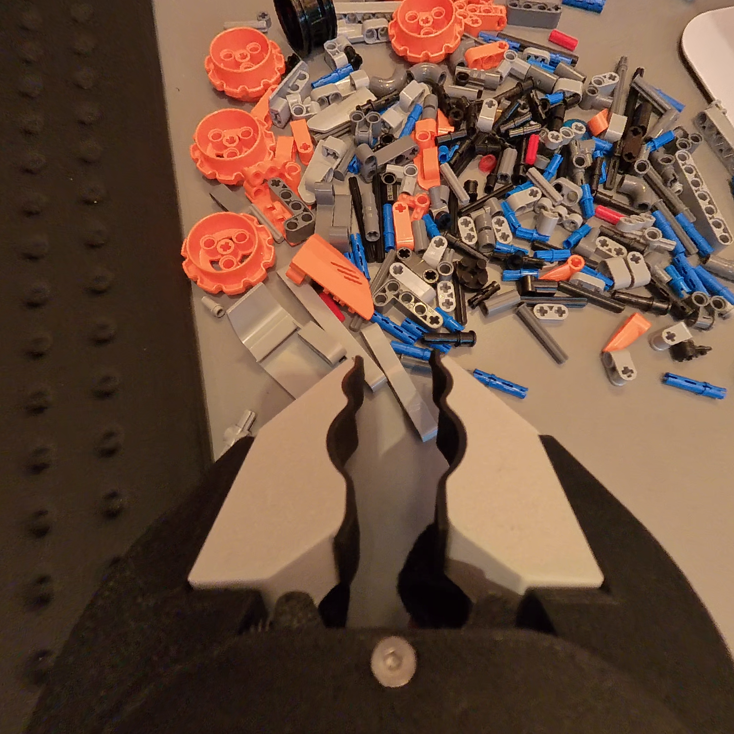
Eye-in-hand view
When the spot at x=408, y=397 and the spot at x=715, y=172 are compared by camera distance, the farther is the spot at x=715, y=172.
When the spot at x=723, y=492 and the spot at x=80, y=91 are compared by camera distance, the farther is the spot at x=80, y=91.
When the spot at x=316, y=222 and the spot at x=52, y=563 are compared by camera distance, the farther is the spot at x=316, y=222.
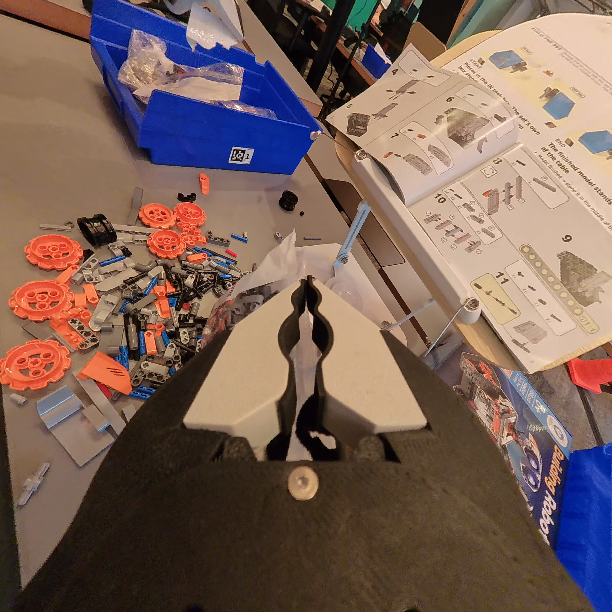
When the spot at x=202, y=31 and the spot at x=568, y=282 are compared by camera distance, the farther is the spot at x=202, y=31.
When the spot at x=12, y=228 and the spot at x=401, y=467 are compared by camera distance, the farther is the spot at x=12, y=228.
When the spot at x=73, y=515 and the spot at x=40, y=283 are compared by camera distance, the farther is the spot at x=40, y=283.
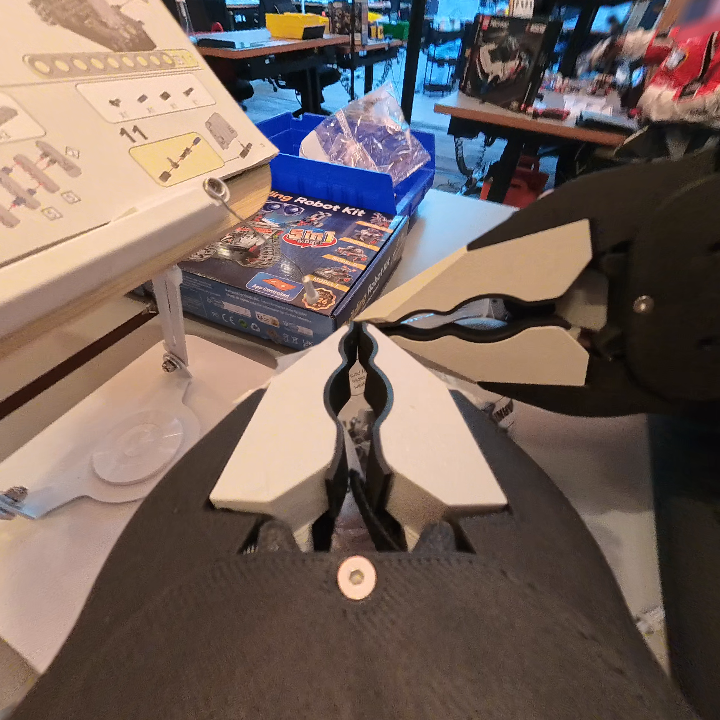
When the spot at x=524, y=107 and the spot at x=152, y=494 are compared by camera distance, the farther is the spot at x=524, y=107.
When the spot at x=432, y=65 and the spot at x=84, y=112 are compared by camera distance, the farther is the spot at x=432, y=65.
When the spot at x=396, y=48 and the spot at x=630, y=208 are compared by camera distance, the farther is the spot at x=396, y=48.
